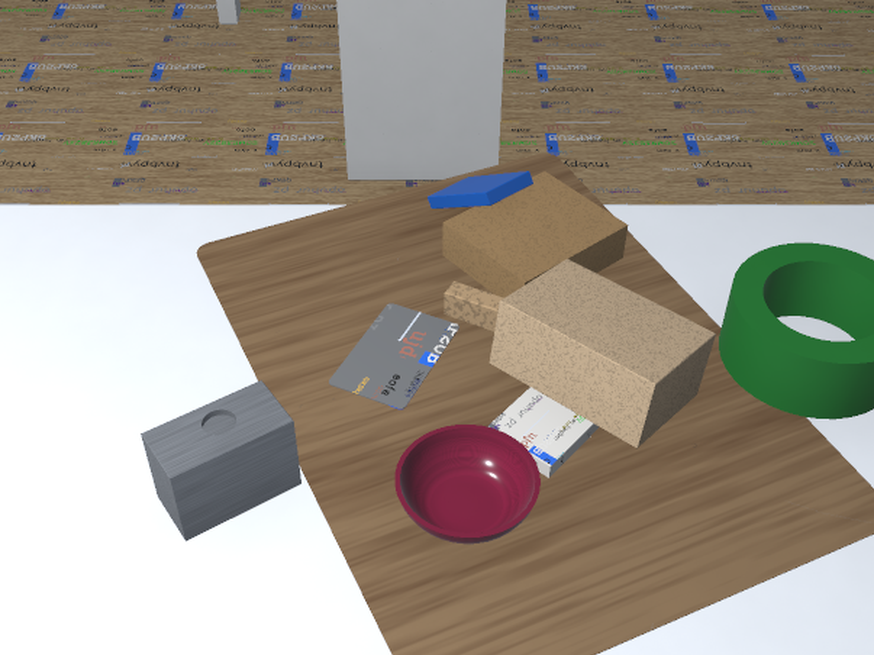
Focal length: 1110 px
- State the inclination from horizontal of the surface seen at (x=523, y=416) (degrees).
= 0
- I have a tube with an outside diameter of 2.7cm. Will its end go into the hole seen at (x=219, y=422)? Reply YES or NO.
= NO
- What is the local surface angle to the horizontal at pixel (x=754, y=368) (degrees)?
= 90
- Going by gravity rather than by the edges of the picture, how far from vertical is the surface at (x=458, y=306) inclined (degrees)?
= 1
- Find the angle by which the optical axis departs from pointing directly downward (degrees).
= 47
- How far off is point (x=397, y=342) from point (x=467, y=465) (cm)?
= 11.9
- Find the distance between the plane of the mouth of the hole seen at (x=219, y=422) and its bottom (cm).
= 0.4
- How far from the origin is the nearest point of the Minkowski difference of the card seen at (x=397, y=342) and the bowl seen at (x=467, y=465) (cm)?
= 5.1
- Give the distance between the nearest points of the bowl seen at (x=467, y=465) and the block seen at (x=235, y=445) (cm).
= 5.7
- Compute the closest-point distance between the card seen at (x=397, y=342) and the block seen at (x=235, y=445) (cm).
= 5.8
